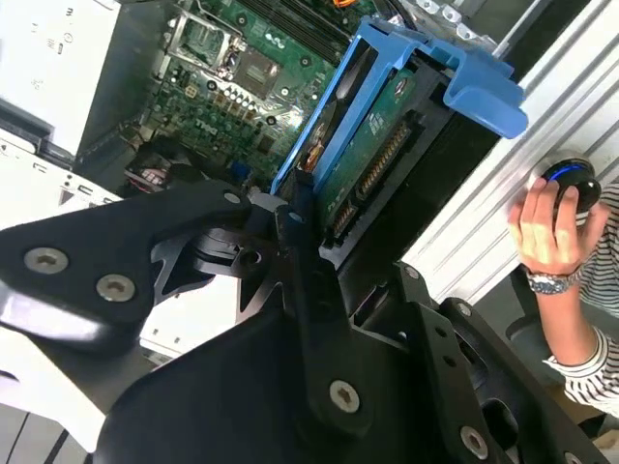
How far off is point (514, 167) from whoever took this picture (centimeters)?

Approximately 48.2 cm.

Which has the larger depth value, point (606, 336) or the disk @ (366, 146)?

Point (606, 336).

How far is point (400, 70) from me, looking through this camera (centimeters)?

12.5 cm or so.

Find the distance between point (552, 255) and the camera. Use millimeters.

I'd say 467 mm.

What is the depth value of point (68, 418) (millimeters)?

63 mm or so.

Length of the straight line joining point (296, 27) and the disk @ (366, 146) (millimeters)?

My estimate is 309 mm.

